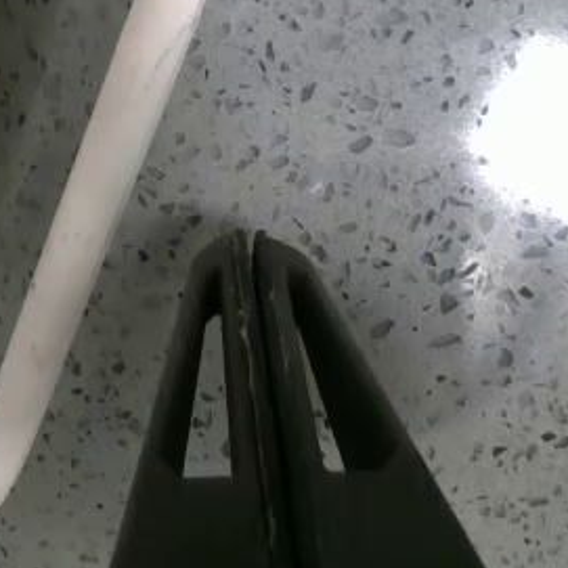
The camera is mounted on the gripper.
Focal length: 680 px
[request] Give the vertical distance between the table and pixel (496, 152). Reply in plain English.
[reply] Its height is 0 mm.
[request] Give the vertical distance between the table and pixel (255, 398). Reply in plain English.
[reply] Its height is 60 mm.
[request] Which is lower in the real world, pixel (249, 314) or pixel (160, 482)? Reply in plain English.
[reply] It's pixel (249, 314).
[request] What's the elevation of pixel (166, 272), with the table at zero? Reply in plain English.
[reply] Its height is 0 mm.
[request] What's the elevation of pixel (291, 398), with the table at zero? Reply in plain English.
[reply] It's 61 mm up.
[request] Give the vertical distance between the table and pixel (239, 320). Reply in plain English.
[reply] Its height is 46 mm.
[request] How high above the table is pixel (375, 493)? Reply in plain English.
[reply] Its height is 72 mm.
